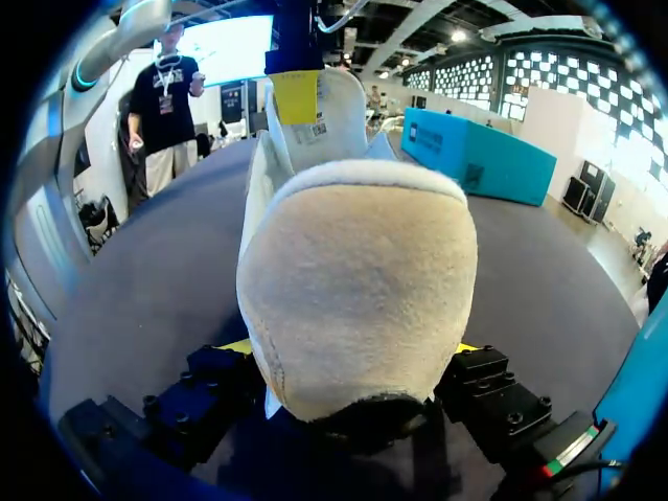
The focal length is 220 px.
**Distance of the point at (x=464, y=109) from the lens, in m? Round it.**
4.11m.

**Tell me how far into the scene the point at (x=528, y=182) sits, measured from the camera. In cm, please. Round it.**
That's 32cm.

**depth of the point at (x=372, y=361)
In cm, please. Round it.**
The point at (x=372, y=361) sits about 5cm away.

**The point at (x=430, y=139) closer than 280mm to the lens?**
no

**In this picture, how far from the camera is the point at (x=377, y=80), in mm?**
Approximately 4779mm.

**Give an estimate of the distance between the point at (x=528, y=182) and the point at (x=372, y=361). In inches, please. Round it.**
Best guess: 21in.

